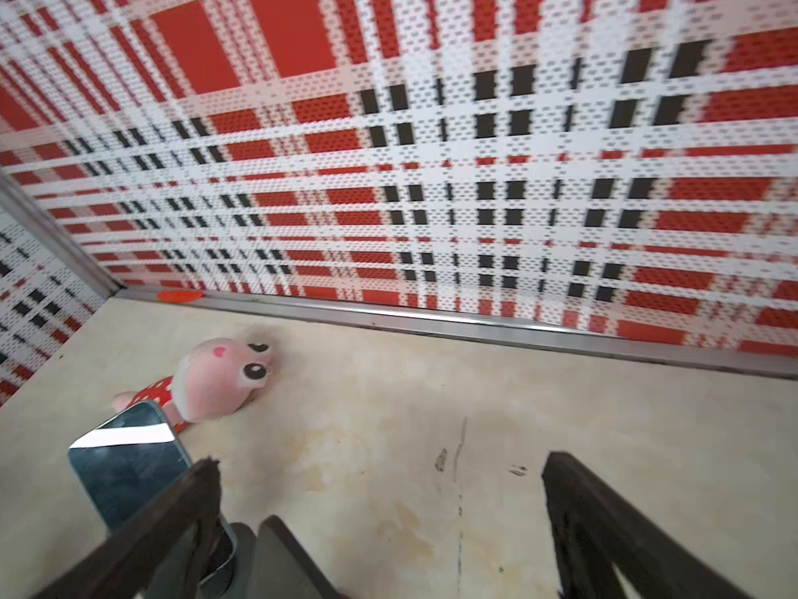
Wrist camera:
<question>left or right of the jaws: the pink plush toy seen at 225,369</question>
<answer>Left.</answer>
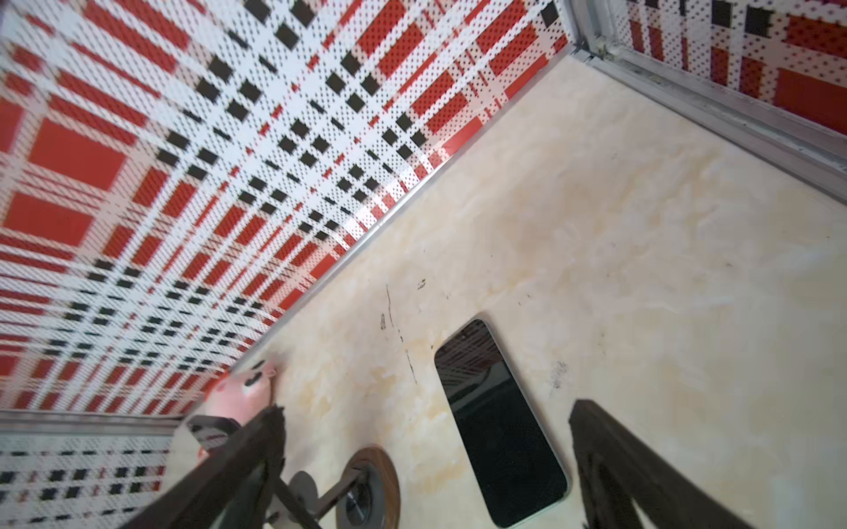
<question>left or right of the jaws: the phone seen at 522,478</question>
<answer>Right.</answer>
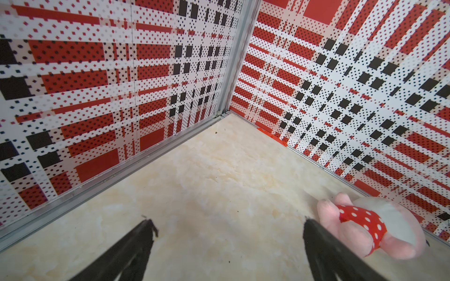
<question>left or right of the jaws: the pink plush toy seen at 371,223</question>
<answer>Right.</answer>
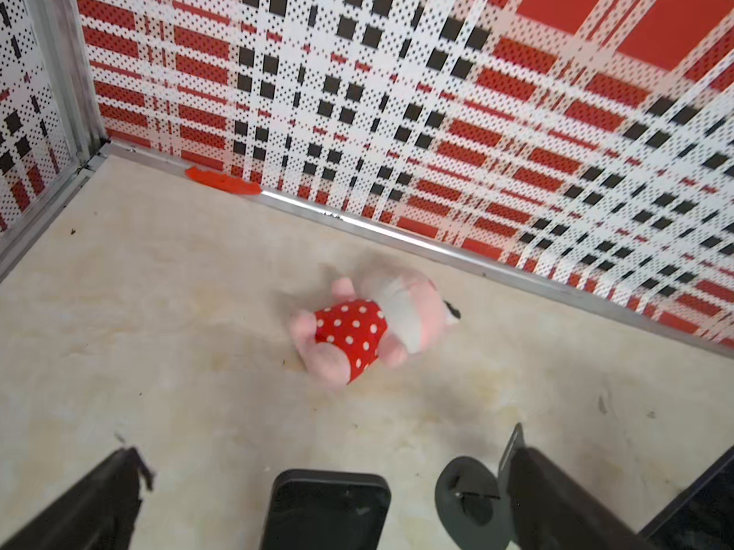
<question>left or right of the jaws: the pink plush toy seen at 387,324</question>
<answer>Right.</answer>
